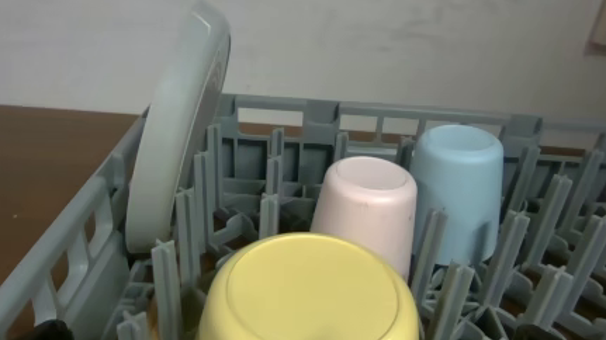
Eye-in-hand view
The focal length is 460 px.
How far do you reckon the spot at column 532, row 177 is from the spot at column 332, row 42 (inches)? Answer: 11.1 inches
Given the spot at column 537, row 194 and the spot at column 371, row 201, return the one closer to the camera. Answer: The spot at column 371, row 201
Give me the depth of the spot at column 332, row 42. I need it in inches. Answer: 22.8 inches
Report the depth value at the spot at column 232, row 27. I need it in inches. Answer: 22.6 inches
